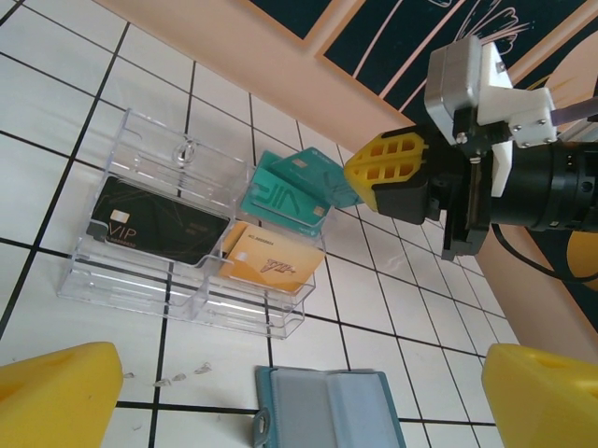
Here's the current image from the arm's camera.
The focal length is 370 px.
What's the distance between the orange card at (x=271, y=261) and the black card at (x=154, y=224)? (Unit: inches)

4.1 inches

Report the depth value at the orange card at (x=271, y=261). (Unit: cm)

32.7 centimeters

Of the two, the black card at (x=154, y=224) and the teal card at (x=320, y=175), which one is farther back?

the teal card

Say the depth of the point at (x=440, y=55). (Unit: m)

0.193 meters

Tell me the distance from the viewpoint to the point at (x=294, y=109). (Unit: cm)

67.4 centimeters

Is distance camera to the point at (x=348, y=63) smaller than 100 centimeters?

yes

